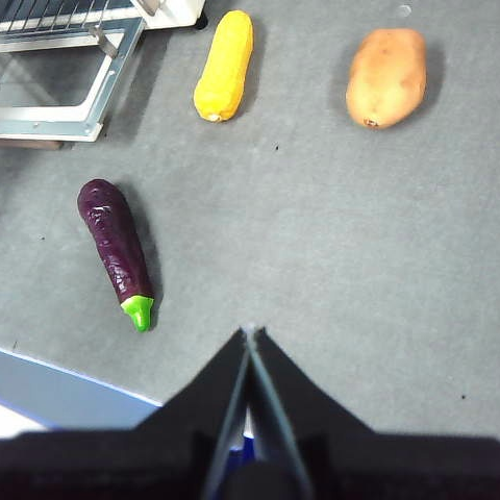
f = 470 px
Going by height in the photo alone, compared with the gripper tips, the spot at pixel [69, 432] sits lower.
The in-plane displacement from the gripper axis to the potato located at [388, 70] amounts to 11 centimetres to the right and 7 centimetres up.
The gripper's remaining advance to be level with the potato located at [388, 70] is 29 centimetres.
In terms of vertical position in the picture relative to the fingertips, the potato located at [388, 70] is further up.
